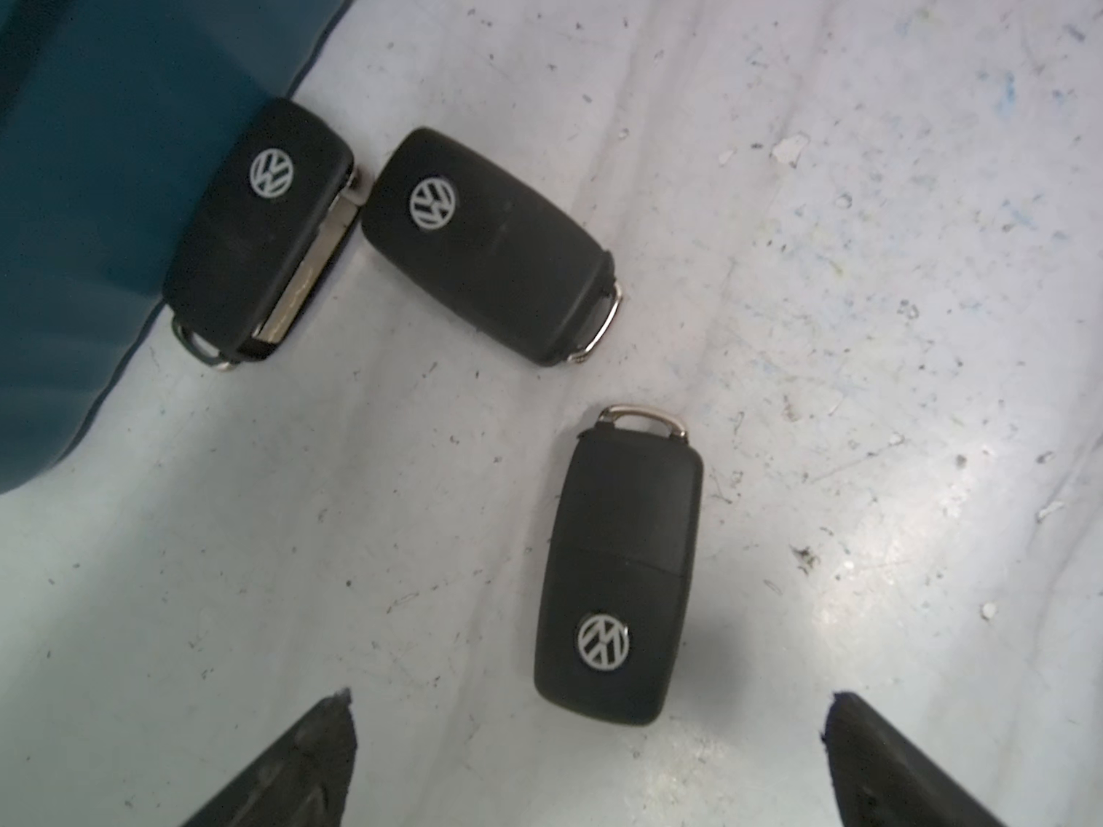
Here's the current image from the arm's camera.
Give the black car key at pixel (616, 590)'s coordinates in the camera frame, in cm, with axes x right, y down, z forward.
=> (1.1, 3.2, 11.0)
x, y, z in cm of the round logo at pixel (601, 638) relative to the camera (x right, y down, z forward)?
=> (0.8, 4.3, 11.0)
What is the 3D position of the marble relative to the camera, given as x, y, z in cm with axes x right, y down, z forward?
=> (8.4, -4.9, 11.5)
